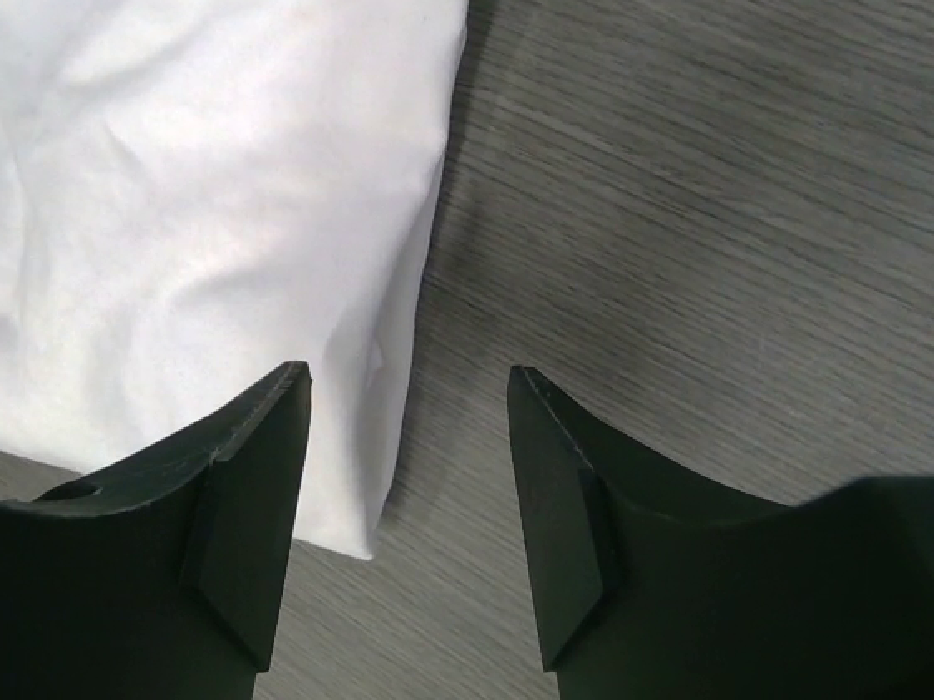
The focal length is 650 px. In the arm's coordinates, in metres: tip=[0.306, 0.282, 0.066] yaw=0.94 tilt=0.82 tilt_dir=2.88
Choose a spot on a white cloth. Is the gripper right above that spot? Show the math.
White cloth: pixel (167, 113)
Spot straight below the gripper: (468, 340)
Gap right in the image ≈ -0.076 m
Gap up in the image ≈ 0.066 m
Image right, in the arm's axes = (cos(yaw), sin(yaw)) = (cos(0.94), sin(0.94)) = (0.590, 0.808)
Image up, in the arm's axes = (-sin(yaw), cos(yaw)) = (-0.808, 0.590)
Move = gap right · image right + gap up · image up = -0.076 · (0.590, 0.808) + 0.066 · (-0.808, 0.590) = (-0.098, -0.022) m
Goal = tip + move = (0.306, 0.282) + (-0.098, -0.022) = (0.208, 0.260) m
Distance to move = √((-0.098)² + (-0.022)²) = 0.100 m
Lined up (within 0.02 m)? 0.100 ≥ 0.02, so no
